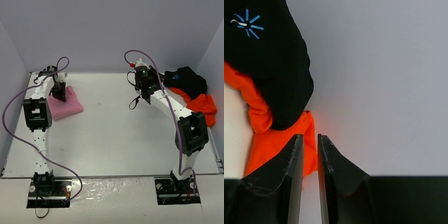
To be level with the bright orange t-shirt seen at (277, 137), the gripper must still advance sixteen centimetres.
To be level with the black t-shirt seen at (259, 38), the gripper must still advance twenty-four centimetres.
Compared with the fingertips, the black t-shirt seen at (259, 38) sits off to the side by eight centimetres to the left.
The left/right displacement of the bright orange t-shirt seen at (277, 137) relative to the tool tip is six centimetres to the left.
